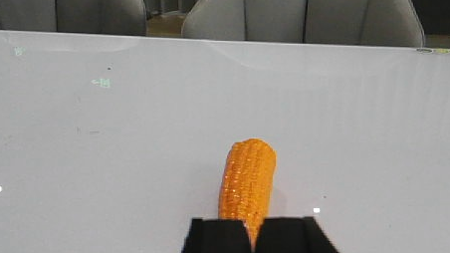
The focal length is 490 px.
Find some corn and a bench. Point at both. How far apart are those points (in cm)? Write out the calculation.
Corn: at (249, 180), depth ≈ 41.0 cm
Bench: at (80, 194), depth ≈ 45.8 cm
Offset in the image plane ≈ 15.8 cm
Depth offset = 45.8 - 41.0 = 4.8 cm
Distance = √(offset in the image plane² + depth offset²) = √(15.8² + 4.8²) = 16.5 cm
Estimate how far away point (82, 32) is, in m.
1.201
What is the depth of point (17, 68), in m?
0.763
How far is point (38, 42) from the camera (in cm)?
88.8
